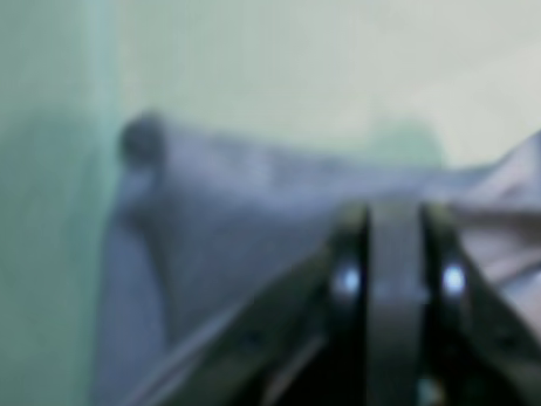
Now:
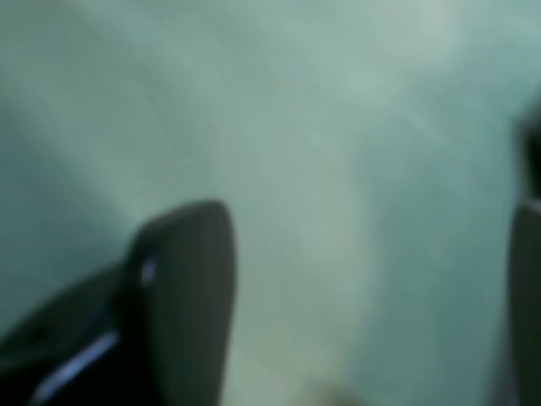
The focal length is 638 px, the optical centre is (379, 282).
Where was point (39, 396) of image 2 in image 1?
on the gripper
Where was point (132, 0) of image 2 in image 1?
out of view
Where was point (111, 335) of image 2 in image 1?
on the gripper
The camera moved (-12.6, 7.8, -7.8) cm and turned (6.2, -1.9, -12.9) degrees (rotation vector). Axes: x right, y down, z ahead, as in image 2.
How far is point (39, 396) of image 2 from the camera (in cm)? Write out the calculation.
Same point in image 1: it moves with the camera, so can't triangulate
Estimated depth: about 7.1 cm
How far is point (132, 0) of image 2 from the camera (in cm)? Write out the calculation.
Same point in image 1: out of view, so can't triangulate
Estimated depth: about 12.5 cm
